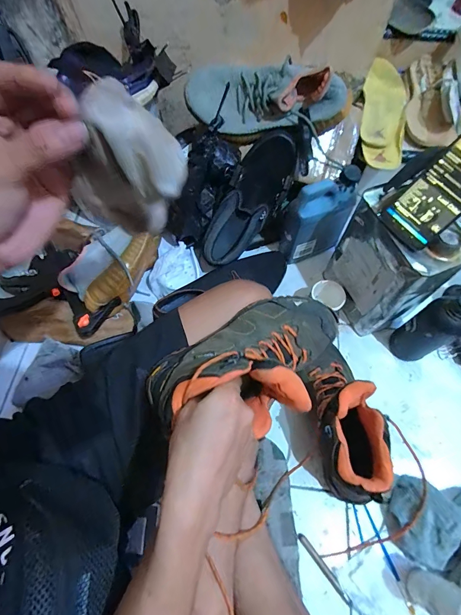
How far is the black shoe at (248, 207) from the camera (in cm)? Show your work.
Edge pixels: (285, 131), (215, 267)
Real span across the line of sight ≈ 30.2 cm
Span in pixels = √((285 − 215)² + (267 − 131)²) = 153 px
Focal length ≈ 330 px
Depth = focal length × real span / span in pixels = 330 × 30.2 / 153 = 65.1 cm
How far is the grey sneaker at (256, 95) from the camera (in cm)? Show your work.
Edge pixels: (186, 107), (348, 91)
Real span across the line of sight ≈ 29.5 cm
Span in pixels = √((348 − 186)² + (107 − 91)²) = 163 px
Depth = focal length × real span / span in pixels = 330 × 29.5 / 163 = 59.7 cm
